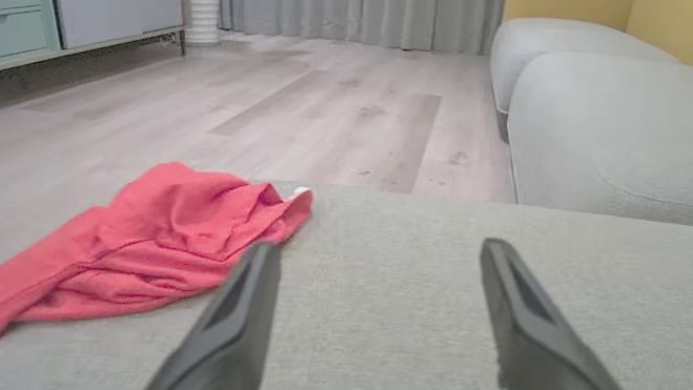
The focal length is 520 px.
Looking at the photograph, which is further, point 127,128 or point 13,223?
point 127,128

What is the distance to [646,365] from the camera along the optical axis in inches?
10.13

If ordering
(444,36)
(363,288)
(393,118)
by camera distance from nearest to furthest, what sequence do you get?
(363,288) → (393,118) → (444,36)

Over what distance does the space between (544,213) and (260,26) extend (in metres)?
3.75

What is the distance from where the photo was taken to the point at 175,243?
34.5 centimetres

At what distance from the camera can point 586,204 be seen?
66.3 centimetres

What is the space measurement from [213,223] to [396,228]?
139 mm

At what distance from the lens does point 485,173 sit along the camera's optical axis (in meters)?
1.55

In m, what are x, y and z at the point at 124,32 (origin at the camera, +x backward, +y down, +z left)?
(-2.416, -0.741, 1.006)

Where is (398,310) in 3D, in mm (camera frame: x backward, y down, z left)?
(-302, 69, -31)

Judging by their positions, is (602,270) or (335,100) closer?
(602,270)

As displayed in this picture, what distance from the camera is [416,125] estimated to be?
197.1 cm

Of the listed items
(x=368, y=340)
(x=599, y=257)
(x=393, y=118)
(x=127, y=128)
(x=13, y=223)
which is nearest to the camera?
(x=368, y=340)

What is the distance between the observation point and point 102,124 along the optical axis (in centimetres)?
180.0

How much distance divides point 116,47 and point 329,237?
308.0cm

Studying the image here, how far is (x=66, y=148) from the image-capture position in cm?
158.2

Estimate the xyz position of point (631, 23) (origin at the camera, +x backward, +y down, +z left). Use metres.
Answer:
(-2.440, -0.838, -1.388)

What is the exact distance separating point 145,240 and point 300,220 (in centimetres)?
11.5

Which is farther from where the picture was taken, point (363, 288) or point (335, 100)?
point (335, 100)

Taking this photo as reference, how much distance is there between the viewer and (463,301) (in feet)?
1.01

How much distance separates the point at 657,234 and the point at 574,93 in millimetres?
703

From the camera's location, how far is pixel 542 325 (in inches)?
3.15

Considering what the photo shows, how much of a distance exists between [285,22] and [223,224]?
3716mm
